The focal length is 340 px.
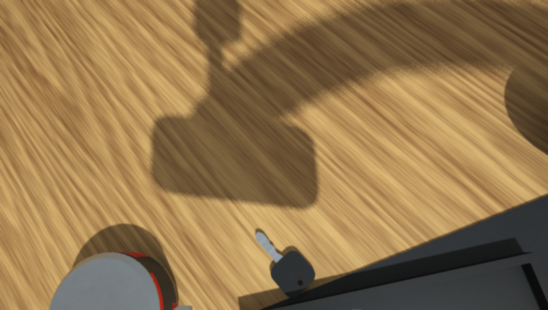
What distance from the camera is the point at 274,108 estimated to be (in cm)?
28.8

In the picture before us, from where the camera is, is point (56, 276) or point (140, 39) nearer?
point (56, 276)

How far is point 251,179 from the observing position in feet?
0.899

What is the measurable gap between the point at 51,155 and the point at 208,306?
20.4cm

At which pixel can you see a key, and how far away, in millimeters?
(288, 268), 245 millimeters

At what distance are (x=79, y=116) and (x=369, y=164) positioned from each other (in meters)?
0.270

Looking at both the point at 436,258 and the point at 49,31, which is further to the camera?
the point at 49,31

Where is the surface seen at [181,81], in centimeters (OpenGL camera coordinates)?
(-8.6, 6.8, -31.2)

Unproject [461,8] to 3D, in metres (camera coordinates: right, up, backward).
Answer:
(0.159, 0.124, -0.284)

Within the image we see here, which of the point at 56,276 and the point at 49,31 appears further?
the point at 49,31

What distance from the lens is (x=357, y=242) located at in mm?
247

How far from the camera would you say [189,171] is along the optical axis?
285 mm

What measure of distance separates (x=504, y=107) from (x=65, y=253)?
372 millimetres

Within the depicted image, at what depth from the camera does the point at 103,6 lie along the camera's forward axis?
13.96 inches

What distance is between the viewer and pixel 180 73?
0.314 m

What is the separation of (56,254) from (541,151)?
38.9 cm

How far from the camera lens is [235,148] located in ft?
0.932

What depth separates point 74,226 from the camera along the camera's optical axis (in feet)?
0.950
